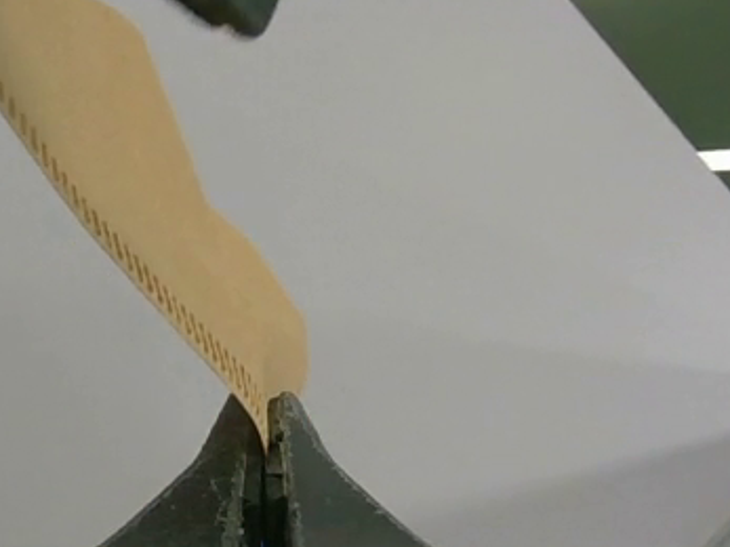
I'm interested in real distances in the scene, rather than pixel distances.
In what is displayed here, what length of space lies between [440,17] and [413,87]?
2.37 inches

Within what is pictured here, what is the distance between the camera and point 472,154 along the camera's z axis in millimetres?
708

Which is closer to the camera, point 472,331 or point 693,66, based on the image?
point 472,331

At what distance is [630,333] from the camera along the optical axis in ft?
2.515

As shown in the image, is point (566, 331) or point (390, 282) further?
point (566, 331)

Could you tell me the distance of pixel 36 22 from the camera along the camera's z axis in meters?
0.096

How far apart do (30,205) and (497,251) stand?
385 millimetres

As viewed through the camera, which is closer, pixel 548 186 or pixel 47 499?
pixel 47 499

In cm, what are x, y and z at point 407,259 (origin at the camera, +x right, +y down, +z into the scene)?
(3.4, -1.1, 69.9)

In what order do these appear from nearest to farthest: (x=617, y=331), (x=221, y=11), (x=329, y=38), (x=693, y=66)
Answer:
(x=221, y=11) → (x=329, y=38) → (x=617, y=331) → (x=693, y=66)

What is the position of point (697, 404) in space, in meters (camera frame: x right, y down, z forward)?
(0.307, 0.123, 0.796)

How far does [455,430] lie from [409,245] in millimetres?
167

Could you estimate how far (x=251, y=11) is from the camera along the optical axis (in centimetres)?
7.9

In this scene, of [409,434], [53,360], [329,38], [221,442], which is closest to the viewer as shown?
[221,442]

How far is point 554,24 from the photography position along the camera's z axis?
0.720 m

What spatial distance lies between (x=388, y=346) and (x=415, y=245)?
88 millimetres

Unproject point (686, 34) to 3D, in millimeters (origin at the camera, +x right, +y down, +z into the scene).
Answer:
(876, -652, 2391)

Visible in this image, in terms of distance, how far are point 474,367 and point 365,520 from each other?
0.646 m

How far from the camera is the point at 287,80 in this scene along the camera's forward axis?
0.657m

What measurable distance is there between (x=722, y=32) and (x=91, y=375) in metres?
2.185

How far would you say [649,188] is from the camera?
0.758 m

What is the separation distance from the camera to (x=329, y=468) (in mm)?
105

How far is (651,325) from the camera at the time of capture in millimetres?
773
